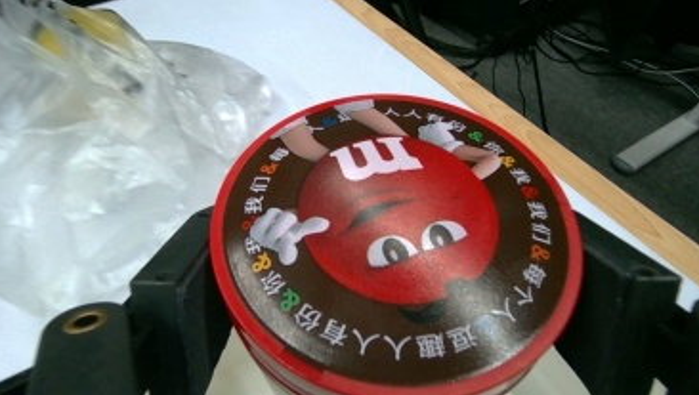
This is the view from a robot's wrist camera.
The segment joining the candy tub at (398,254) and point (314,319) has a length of 0.017 m.
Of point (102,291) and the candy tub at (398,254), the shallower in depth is the candy tub at (398,254).
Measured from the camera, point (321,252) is 0.067 m away.
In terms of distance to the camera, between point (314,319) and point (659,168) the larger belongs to point (659,168).
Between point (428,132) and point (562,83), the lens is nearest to point (428,132).
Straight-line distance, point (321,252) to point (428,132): 0.034 m.
